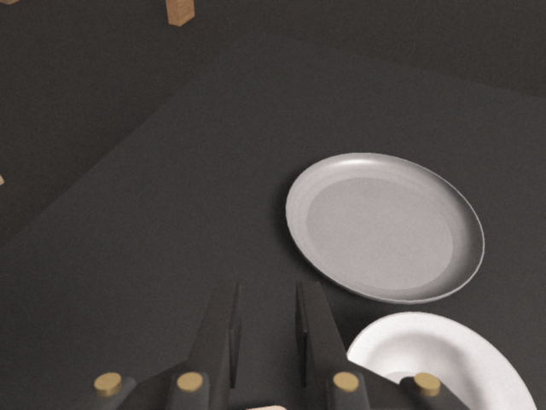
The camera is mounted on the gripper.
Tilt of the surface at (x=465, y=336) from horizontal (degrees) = 84
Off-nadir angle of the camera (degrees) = 44
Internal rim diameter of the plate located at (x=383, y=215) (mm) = 203
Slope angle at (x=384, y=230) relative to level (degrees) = 0
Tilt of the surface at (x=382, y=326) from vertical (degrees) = 8
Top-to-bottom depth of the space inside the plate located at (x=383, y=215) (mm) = 19
